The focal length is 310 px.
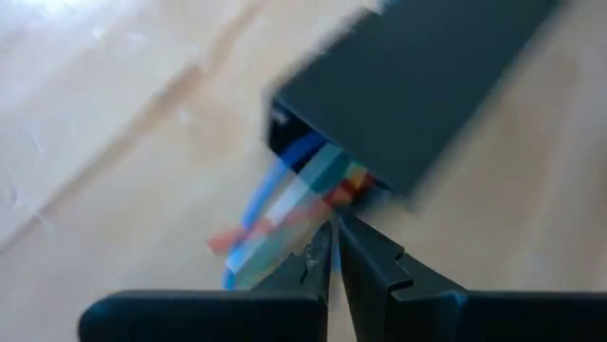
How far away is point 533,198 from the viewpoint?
157 mm

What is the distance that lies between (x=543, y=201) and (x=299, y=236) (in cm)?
12.8

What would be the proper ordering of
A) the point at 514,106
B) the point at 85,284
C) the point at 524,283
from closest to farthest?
the point at 85,284, the point at 524,283, the point at 514,106

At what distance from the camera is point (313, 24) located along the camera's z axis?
0.167 m

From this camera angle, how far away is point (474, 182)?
6.05 inches

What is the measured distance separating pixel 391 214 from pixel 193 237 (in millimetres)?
88

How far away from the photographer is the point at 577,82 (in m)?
0.184

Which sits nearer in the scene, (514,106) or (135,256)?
(135,256)

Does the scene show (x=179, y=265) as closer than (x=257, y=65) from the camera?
Yes

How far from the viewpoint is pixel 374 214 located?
5.59 inches

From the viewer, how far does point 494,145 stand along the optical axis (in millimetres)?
162

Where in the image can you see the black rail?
[416,85]

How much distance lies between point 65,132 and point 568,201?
0.803 feet

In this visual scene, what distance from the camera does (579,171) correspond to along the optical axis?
16.6 centimetres

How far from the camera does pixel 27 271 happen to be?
11.4 cm

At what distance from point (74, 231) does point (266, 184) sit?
7.8 cm

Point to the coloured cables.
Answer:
(295, 205)

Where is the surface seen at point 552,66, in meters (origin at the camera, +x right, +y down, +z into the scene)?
(0.151, -0.065, 0.185)

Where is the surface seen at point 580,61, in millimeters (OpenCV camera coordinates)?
(172, -70, 190)
